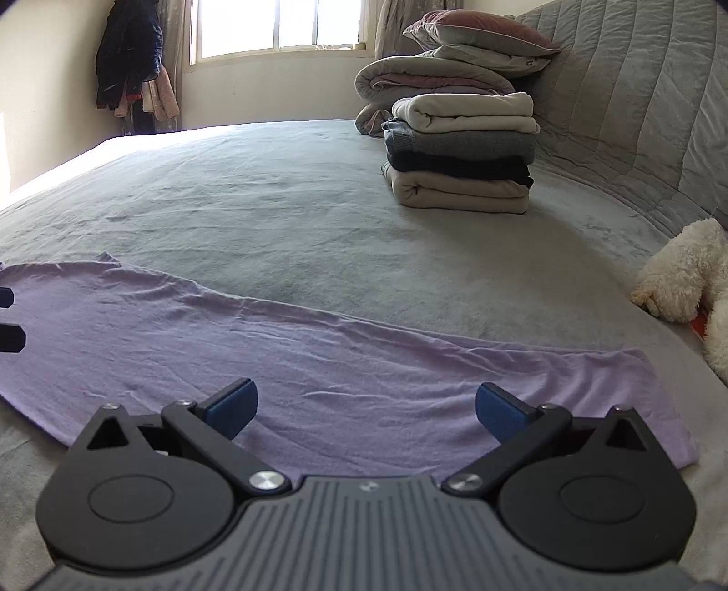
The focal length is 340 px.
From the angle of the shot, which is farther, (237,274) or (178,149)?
(178,149)

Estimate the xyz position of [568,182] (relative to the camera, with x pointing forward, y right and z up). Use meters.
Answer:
(0.558, 0.405, 0.237)

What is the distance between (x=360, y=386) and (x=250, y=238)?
0.726 feet

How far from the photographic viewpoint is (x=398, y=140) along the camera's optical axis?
38.2cm

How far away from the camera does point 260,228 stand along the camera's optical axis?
0.35 m

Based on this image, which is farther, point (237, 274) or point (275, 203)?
point (275, 203)

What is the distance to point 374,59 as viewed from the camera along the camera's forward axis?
2.01 metres

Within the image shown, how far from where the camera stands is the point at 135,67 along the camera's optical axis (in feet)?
5.03

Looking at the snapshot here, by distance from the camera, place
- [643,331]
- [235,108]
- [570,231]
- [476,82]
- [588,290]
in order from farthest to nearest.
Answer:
[235,108], [476,82], [570,231], [588,290], [643,331]

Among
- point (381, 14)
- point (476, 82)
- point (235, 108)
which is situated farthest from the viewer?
point (235, 108)

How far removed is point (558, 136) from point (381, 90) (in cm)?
52.9

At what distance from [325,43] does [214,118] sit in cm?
105.0

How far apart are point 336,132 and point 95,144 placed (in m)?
2.20

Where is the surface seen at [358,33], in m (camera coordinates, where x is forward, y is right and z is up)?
(1.982, -0.059, 2.040)

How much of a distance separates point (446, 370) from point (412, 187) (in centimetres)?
29.5

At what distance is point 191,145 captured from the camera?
2.927 ft

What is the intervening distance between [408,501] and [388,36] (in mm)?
2523

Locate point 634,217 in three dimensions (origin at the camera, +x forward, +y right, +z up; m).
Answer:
(0.415, 0.441, 0.139)

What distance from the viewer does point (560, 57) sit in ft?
2.34

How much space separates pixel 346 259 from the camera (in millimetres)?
292

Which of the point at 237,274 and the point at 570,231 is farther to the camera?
the point at 570,231

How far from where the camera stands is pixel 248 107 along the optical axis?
218.0 cm

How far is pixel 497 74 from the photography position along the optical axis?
81.2 centimetres
